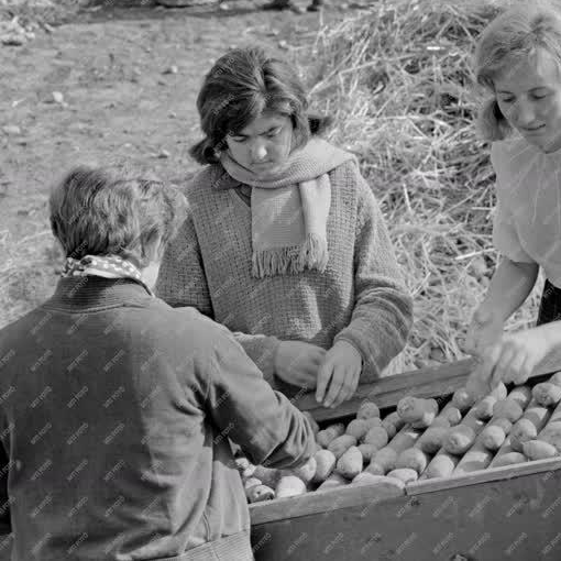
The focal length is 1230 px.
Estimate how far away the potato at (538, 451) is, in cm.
236.9
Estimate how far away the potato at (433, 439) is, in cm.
259.4
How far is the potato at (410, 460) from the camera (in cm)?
253.1
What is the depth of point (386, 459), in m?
2.561
